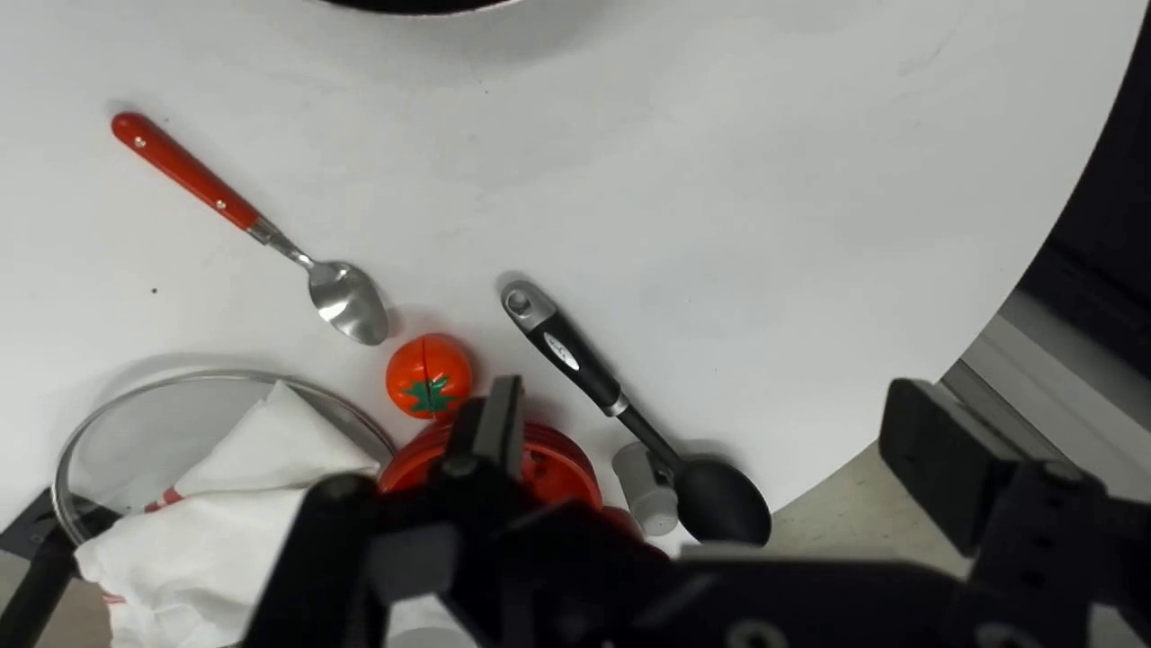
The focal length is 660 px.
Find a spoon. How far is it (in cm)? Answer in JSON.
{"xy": [345, 298], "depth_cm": 43.1}
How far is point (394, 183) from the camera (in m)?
0.40
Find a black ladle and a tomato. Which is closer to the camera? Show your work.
Black ladle: at (725, 514), depth ≈ 53.2 cm
Tomato: at (429, 370), depth ≈ 43.8 cm
Compare the depths: 43.8 < 53.2
Closer: tomato
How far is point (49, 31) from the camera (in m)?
0.33
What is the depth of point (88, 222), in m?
0.39
